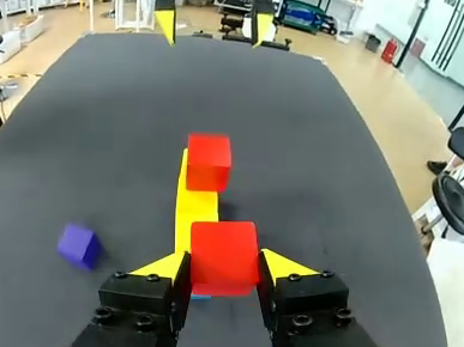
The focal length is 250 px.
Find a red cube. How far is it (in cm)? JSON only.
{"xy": [208, 170], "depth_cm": 17.1}
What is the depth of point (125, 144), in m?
0.321
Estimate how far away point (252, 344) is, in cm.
18.9
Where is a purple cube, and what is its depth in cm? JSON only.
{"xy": [79, 248], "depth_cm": 18.9}
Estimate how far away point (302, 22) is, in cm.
358.0
